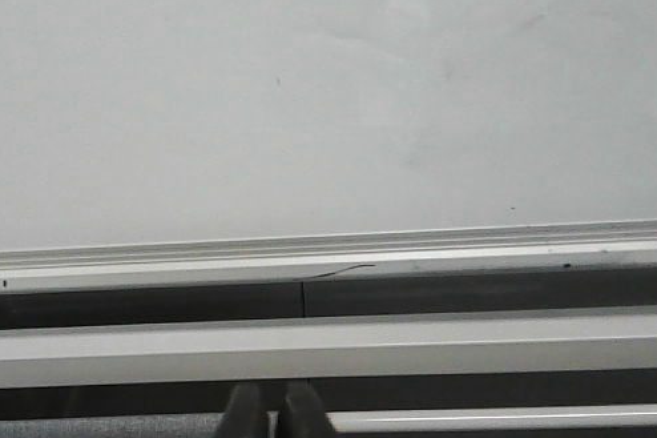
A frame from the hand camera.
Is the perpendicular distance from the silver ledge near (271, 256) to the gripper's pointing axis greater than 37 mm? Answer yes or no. no
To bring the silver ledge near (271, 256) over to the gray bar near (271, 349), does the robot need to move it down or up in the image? down
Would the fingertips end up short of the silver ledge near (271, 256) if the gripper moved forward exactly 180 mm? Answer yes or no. no
